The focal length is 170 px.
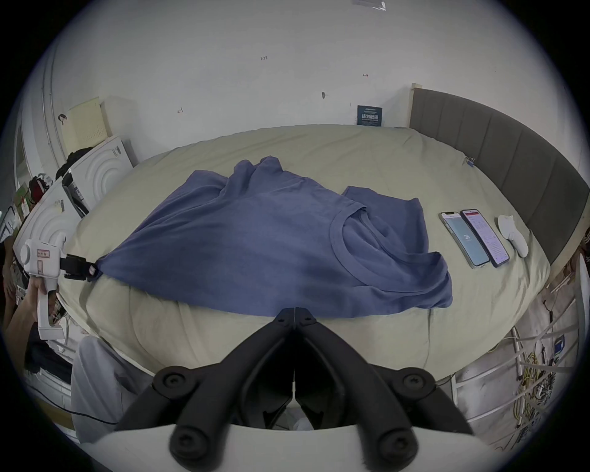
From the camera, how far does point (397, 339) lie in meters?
0.164

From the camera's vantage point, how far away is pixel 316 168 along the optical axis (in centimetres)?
43.8

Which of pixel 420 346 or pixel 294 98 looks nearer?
pixel 420 346

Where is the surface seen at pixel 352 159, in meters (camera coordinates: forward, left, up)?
(0.466, -0.170, 0.226)

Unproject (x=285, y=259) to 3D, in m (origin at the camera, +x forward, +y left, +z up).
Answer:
(0.242, 0.014, -0.033)

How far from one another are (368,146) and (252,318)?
2.106ft

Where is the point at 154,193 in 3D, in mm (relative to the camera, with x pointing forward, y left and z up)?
(468, 493, 151)

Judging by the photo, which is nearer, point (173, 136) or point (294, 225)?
point (294, 225)

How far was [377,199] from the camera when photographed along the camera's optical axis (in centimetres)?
32.7

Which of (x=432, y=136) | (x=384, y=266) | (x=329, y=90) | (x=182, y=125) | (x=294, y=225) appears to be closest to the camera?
(x=384, y=266)

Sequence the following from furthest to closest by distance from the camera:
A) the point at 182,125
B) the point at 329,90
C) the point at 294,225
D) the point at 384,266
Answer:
the point at 182,125 > the point at 329,90 > the point at 294,225 > the point at 384,266

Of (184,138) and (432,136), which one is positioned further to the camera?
(184,138)

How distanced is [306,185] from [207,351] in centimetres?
33.5

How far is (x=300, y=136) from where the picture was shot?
0.674m

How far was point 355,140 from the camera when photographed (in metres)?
0.599

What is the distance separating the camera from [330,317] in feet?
0.622

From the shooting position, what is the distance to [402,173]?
0.407m

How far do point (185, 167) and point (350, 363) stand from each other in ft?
2.547

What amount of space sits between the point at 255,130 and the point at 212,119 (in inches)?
14.99

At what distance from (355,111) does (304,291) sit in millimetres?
1188

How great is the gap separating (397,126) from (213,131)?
1295 millimetres

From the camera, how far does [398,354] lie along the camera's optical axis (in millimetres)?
151

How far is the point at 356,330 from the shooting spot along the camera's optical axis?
0.593 feet
